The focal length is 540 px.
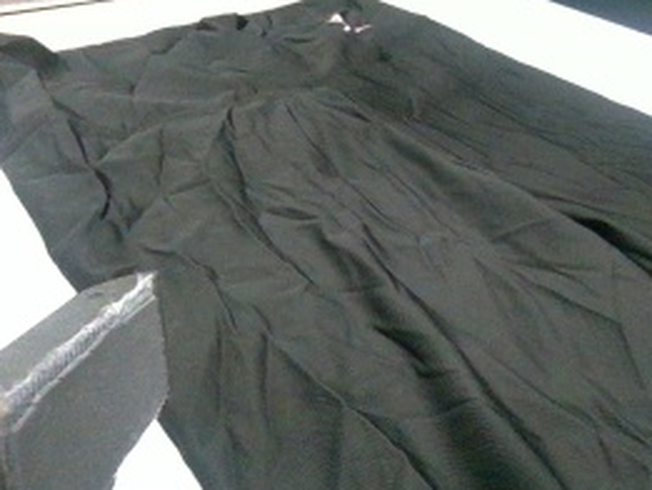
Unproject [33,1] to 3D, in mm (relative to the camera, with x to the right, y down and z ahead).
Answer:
(-814, -684, 1626)

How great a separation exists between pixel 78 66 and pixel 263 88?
0.113 m

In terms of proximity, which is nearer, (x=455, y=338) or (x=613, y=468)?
(x=613, y=468)

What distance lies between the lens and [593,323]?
0.211m

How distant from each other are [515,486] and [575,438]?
35 millimetres

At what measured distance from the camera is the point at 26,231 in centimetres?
23.2

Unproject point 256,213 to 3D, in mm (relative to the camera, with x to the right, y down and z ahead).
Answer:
(-30, -14, 246)

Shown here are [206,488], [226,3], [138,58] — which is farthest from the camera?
[226,3]

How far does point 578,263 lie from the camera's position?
236 mm

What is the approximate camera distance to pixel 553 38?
0.482 metres

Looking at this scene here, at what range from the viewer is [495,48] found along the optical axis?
17.72 inches

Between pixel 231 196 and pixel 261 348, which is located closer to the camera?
pixel 261 348

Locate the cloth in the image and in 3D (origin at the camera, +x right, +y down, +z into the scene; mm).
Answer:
[380, 281], at (23, 15, 220)

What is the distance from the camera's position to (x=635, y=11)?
0.548 m

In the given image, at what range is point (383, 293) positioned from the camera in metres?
0.214

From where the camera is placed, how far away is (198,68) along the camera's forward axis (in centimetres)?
35.2

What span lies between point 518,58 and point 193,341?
369 millimetres

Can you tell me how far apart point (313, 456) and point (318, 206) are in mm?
123
